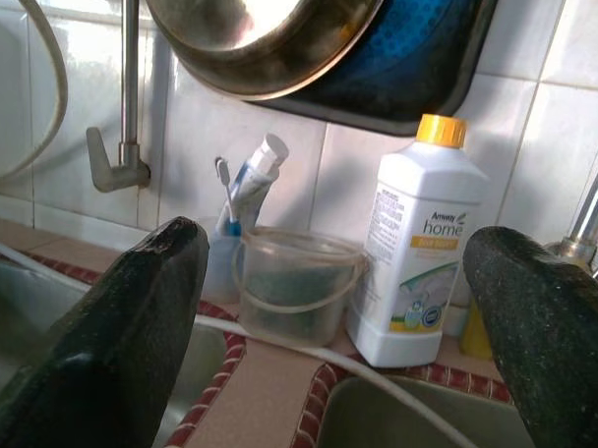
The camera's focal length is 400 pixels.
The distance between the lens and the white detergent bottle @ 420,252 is 0.334 metres.
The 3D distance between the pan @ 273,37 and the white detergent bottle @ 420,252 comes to 0.219 metres.
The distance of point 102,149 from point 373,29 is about 0.296 metres.
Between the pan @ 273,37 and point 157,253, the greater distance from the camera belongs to the pan @ 273,37.
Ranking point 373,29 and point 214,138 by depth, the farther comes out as point 214,138.
